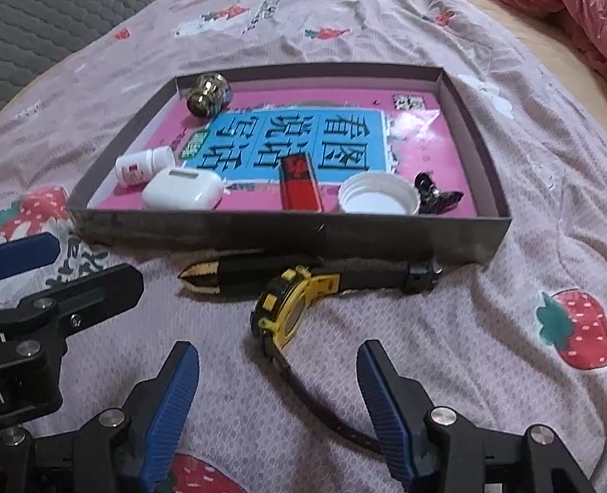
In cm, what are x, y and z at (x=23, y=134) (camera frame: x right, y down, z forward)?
(-40.1, -16.9, 37.2)

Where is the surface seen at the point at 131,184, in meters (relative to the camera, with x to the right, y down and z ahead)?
(-0.140, -0.052, 0.262)

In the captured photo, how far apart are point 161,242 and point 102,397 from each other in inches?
4.38

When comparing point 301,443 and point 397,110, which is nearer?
point 301,443

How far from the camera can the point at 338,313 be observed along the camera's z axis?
19.6 centimetres

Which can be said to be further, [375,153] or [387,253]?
[375,153]

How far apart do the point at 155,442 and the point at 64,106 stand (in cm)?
53.7

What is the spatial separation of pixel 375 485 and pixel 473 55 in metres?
0.542

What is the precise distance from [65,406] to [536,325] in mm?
289

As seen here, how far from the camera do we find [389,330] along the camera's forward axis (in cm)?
18.6

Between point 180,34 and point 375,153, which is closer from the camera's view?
point 375,153

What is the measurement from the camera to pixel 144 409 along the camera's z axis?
0.077m

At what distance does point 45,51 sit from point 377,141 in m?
0.825

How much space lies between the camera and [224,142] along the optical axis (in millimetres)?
298

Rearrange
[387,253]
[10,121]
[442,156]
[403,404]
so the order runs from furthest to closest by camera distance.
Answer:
[10,121], [442,156], [387,253], [403,404]

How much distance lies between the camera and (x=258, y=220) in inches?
7.81

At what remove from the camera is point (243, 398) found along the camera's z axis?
6.50 inches

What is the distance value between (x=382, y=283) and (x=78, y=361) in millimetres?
195

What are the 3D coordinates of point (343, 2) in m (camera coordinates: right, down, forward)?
(0.088, -0.494, 0.586)

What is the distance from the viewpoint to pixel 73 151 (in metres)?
0.324

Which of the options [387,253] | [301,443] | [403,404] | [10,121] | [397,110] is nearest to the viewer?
[403,404]

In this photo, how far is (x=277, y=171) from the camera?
26.2cm

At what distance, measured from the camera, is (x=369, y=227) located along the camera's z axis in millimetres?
191
